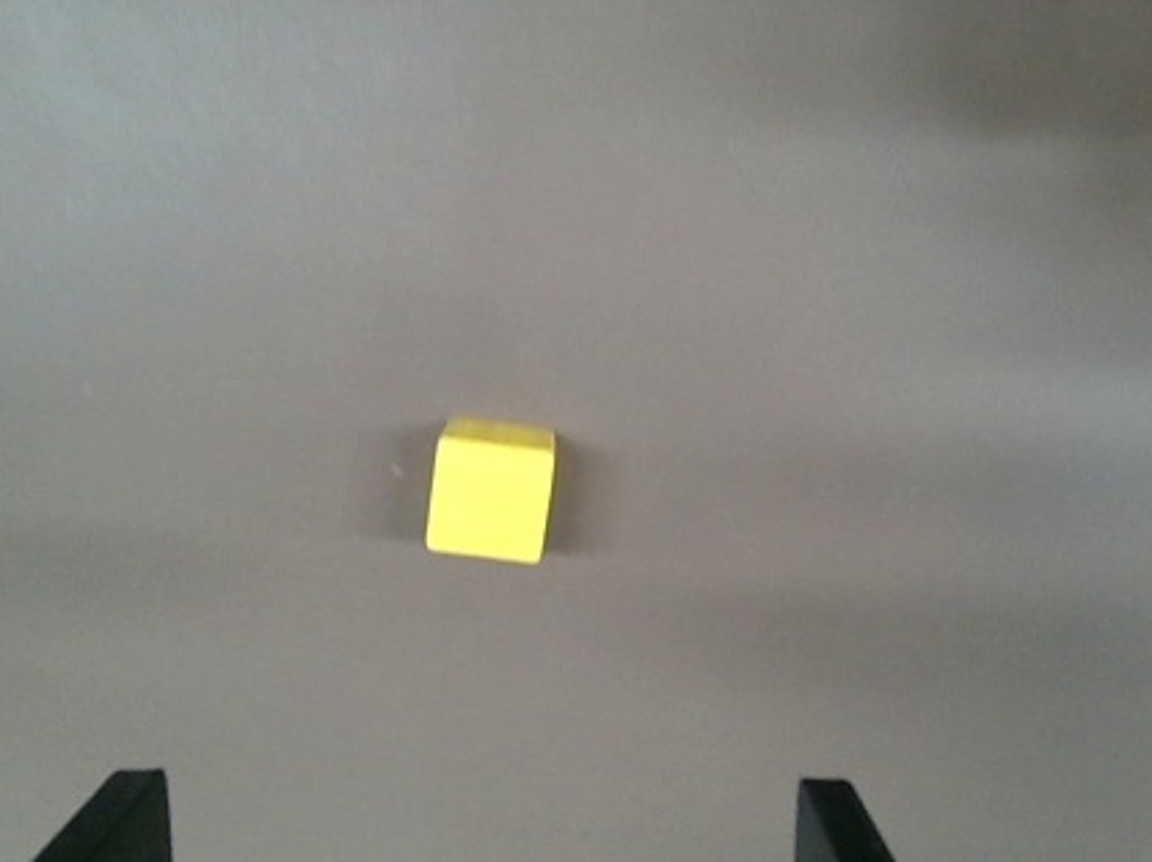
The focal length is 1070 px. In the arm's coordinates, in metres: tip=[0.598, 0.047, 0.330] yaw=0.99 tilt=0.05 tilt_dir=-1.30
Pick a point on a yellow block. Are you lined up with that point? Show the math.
Yellow block: at (491, 466)
Where the gripper would land: (552, 455)
Gap right in the image ≈ -0.026 m
Gap up in the image ≈ -0.005 m
Image right, in the arm's axes = (cos(yaw), sin(yaw)) = (cos(0.99), sin(0.99)) = (0.549, 0.836)
Image up, in the arm's axes = (-sin(yaw), cos(yaw)) = (-0.836, 0.549)
Move = gap right × image right + gap up × image up = -0.026 × (0.549, 0.836) + (-0.005) × (-0.836, 0.549) = (-0.010, -0.024) m
Goal = tip + move = (0.598, 0.047) + (-0.010, -0.024) = (0.588, 0.023) m
Distance to move = √((-0.010)² + (-0.024)²) = 0.026 m
Lined up (within 0.02 m)? 0.026 ≥ 0.02, so no
